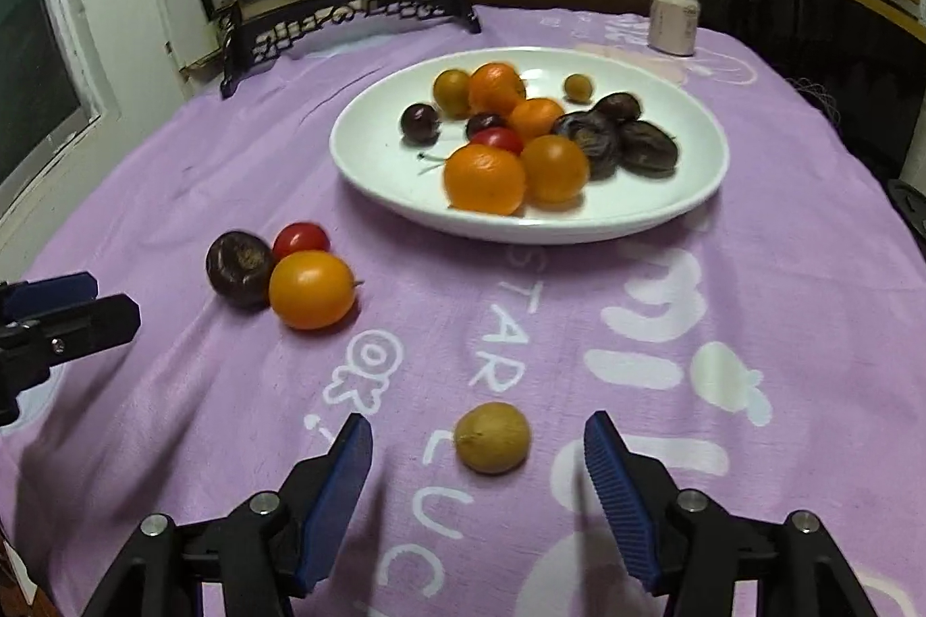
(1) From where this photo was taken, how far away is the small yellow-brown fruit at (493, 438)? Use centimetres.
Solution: 12.7 cm
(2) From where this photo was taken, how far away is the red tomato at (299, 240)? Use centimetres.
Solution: 18.9 cm
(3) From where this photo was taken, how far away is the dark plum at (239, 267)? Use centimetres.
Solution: 18.0 cm
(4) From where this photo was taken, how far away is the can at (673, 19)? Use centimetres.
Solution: 37.8 cm
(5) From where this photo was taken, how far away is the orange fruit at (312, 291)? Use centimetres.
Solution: 16.5 cm
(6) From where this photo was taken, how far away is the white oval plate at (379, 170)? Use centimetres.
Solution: 24.1 cm
